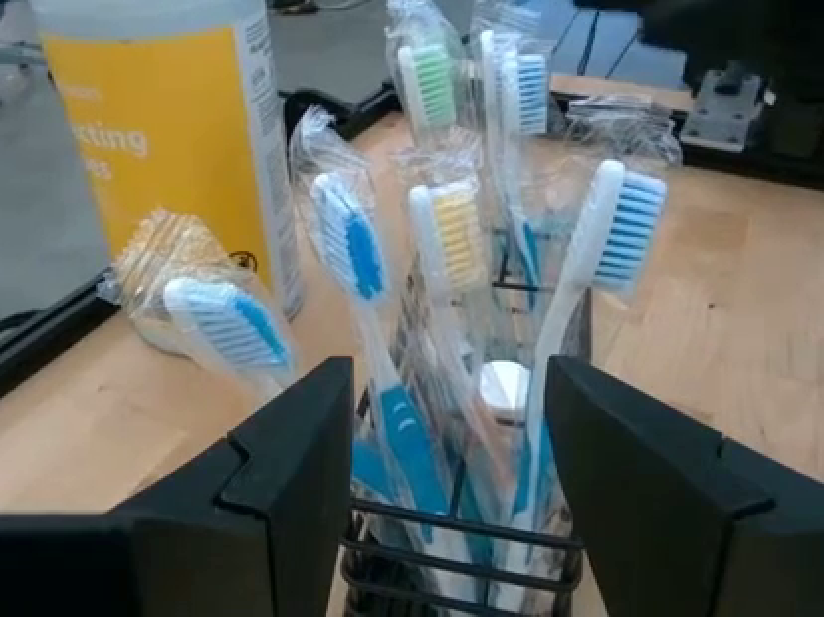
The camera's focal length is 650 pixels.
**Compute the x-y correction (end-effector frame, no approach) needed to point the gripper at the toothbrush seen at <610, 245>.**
Right 4.1 cm; up 0.9 cm.

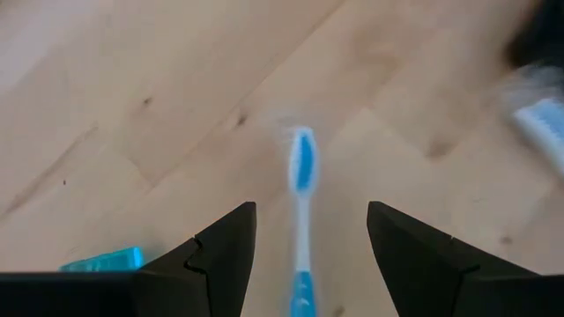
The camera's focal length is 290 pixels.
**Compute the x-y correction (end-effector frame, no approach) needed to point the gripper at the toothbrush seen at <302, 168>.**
Left 0.1 cm; up 0.5 cm.

